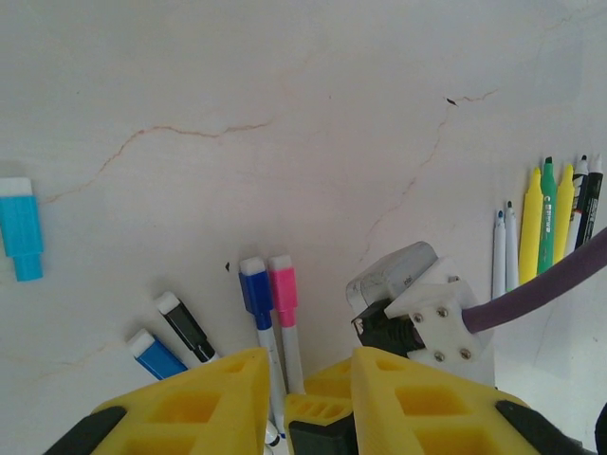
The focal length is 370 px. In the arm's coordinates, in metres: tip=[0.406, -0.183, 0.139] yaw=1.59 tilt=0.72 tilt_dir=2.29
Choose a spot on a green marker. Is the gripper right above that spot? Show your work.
Green marker: at (548, 185)
Where the gripper would land: (183, 294)
Offset right in the picture ≈ 0.349 m
Offset up in the picture ≈ 0.070 m
Picture right, in the arm's axes = (cos(yaw), sin(yaw)) = (cos(1.59), sin(1.59)) = (-0.019, 1.000)
Picture up, in the arm's axes = (-sin(yaw), cos(yaw)) = (-1.000, -0.019)
Move = offset right × picture right + offset up × picture up = 0.349 × (-0.019, 1.000) + 0.070 × (-1.000, -0.019) = (-0.077, 0.348) m
New position = tip + move = (0.406, -0.183) + (-0.077, 0.348) = (0.329, 0.165) m
Length of the move = √((-0.077)² + 0.348²) = 0.356 m
Lined up (within 0.02 m)? 0.356 ≥ 0.02, so no
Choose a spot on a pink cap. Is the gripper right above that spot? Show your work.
Pink cap: at (279, 264)
Where the gripper would land: (183, 294)
Offset right in the picture ≈ 0.052 m
Offset up in the picture ≈ 0.012 m
Picture right, in the arm's axes = (cos(yaw), sin(yaw)) = (cos(1.59), sin(1.59)) = (-0.019, 1.000)
Picture up, in the arm's axes = (-sin(yaw), cos(yaw)) = (-1.000, -0.019)
Move = offset right × picture right + offset up × picture up = 0.052 × (-0.019, 1.000) + 0.012 × (-1.000, -0.019) = (-0.013, 0.052) m
New position = tip + move = (0.406, -0.183) + (-0.013, 0.052) = (0.393, -0.131) m
Length of the move = √((-0.013)² + 0.052²) = 0.054 m
Lined up (within 0.02 m)? 0.054 ≥ 0.02, so no
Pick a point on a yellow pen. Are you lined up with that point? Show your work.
Yellow pen: at (534, 199)
Where the gripper would land: (183, 294)
Offset right in the picture ≈ 0.326 m
Offset up in the picture ≈ 0.056 m
Picture right, in the arm's axes = (cos(yaw), sin(yaw)) = (cos(1.59), sin(1.59)) = (-0.019, 1.000)
Picture up, in the arm's axes = (-sin(yaw), cos(yaw)) = (-1.000, -0.019)
Move = offset right × picture right + offset up × picture up = 0.326 × (-0.019, 1.000) + 0.056 × (-1.000, -0.019) = (-0.062, 0.325) m
New position = tip + move = (0.406, -0.183) + (-0.062, 0.325) = (0.344, 0.142) m
Length of the move = √((-0.062)² + 0.325²) = 0.331 m
Lined up (within 0.02 m)? 0.331 ≥ 0.02, so no
